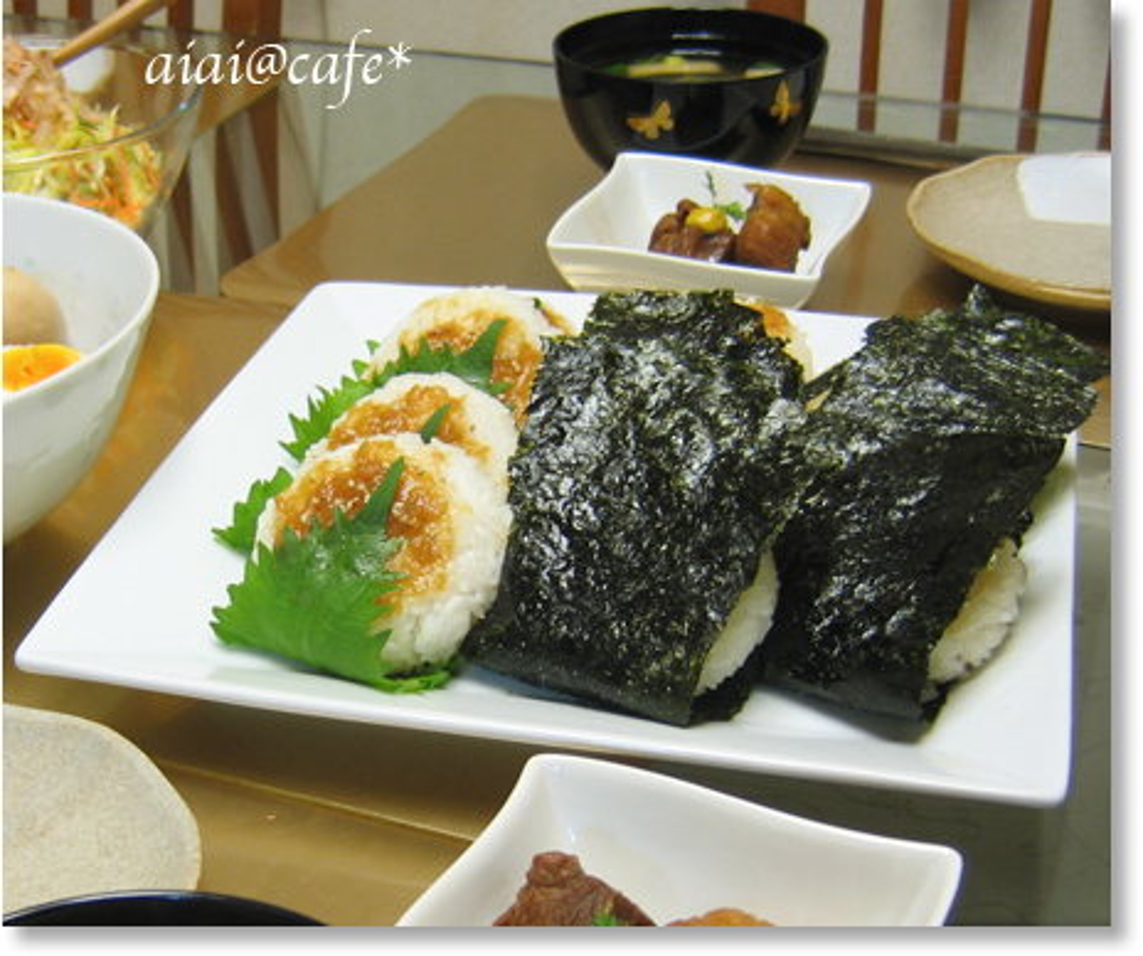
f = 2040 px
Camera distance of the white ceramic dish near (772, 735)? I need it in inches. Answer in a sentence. The white ceramic dish near (772, 735) sits 21.5 in from the camera.
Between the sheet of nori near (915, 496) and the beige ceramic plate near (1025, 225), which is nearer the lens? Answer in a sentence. Of the beige ceramic plate near (1025, 225) and the sheet of nori near (915, 496), nearest the camera position is the sheet of nori.
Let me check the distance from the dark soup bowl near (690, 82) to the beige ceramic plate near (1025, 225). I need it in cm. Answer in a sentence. The vector from the dark soup bowl near (690, 82) to the beige ceramic plate near (1025, 225) has a length of 15.1 cm.
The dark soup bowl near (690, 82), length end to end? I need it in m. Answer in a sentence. The real-world length of the dark soup bowl near (690, 82) comes to approximately 0.113 m.
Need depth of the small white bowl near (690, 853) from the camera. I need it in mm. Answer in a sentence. The small white bowl near (690, 853) is at a depth of 492 mm.
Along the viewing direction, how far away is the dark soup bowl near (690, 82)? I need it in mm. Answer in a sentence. Measured from the camera, the dark soup bowl near (690, 82) is 858 mm away.
